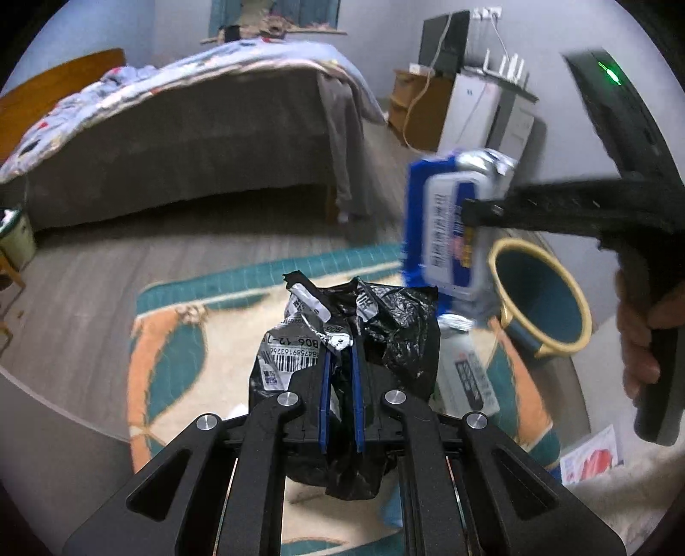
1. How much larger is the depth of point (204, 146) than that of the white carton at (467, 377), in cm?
33.9
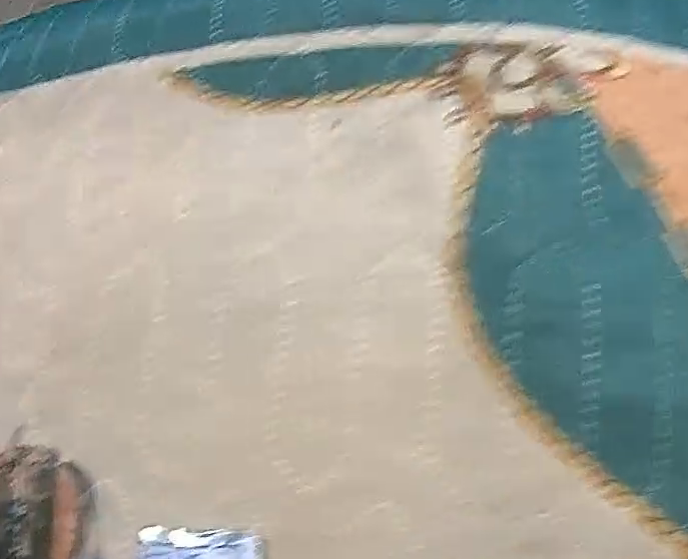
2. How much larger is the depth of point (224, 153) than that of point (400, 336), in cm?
3.0
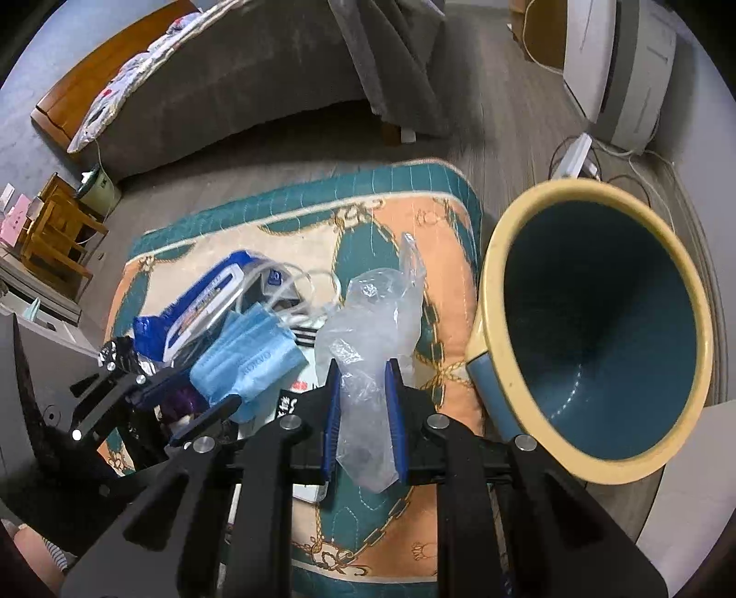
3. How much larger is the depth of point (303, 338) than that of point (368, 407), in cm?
7.9
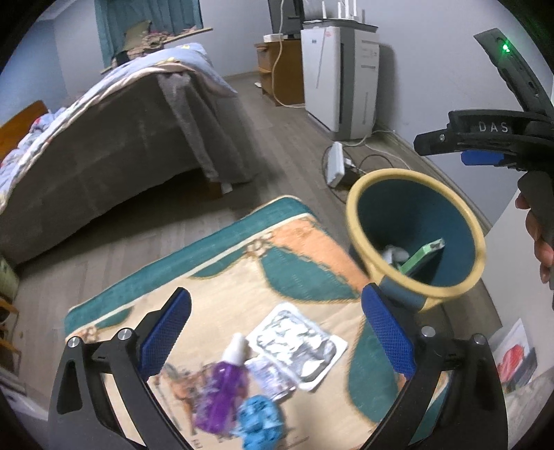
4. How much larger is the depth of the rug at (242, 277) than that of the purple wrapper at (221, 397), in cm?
11.3
